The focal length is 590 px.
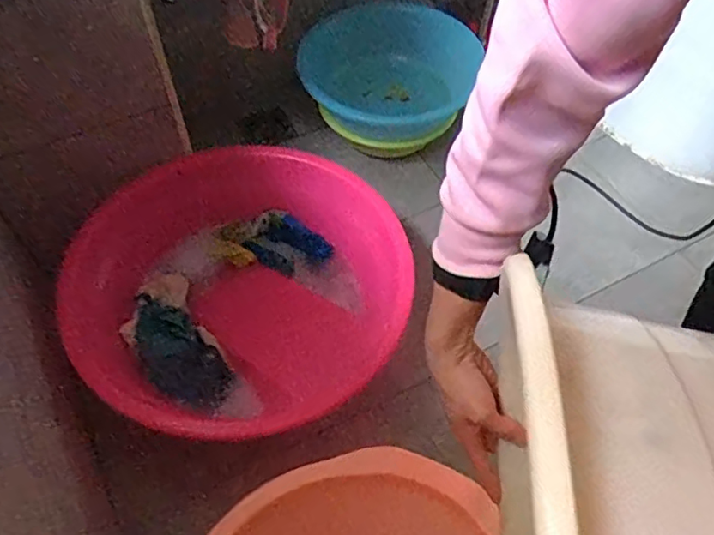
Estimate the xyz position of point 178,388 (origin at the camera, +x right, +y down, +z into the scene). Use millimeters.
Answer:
(-256, 174, 847)

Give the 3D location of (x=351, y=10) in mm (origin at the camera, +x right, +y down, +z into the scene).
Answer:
(-10, -475, 1091)

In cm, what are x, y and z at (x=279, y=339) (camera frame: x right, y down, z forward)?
(-11.9, 11.1, 90.6)

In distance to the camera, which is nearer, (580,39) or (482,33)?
(580,39)

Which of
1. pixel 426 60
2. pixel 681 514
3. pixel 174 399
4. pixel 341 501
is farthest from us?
pixel 426 60

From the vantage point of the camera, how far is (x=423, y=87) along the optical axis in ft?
4.127

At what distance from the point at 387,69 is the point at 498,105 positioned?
901 millimetres

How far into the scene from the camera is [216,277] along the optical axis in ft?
3.071

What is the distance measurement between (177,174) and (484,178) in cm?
64.5

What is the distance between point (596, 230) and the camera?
42.25 inches

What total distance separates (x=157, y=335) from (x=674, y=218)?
100.1 centimetres

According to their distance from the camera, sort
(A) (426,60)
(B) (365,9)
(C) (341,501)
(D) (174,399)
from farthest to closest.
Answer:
(A) (426,60) → (B) (365,9) → (D) (174,399) → (C) (341,501)

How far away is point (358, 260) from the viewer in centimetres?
98.5

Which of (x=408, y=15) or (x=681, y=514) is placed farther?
(x=408, y=15)

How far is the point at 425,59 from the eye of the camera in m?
1.244

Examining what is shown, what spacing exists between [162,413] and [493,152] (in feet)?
1.877

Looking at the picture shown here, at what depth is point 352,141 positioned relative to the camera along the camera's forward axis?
1.134 metres

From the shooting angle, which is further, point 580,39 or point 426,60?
point 426,60

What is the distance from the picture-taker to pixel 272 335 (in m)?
0.906

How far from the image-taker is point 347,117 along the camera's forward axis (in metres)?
1.085

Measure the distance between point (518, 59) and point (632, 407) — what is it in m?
0.204

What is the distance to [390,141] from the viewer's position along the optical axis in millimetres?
1109

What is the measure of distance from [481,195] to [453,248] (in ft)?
0.228
